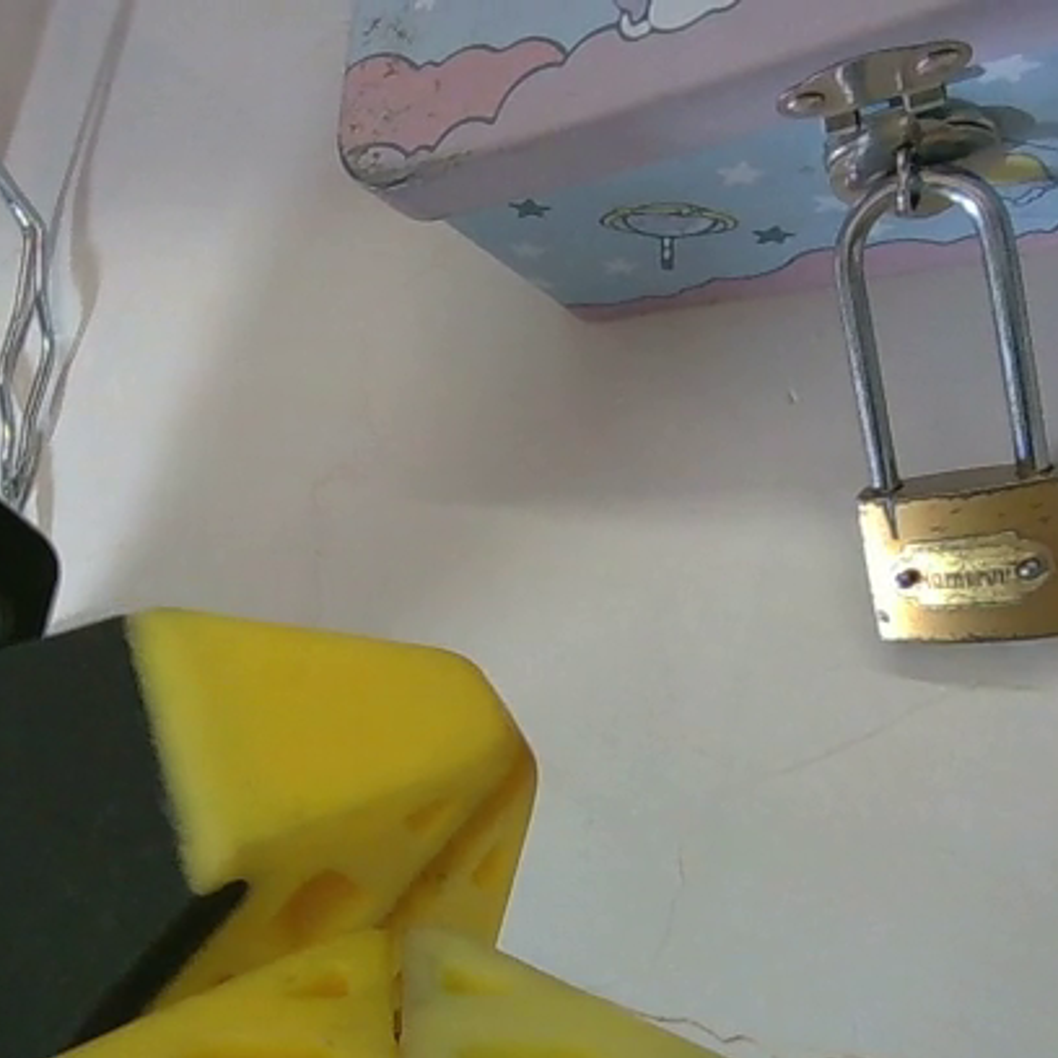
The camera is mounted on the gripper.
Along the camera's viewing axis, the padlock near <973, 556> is 15.7 cm out.
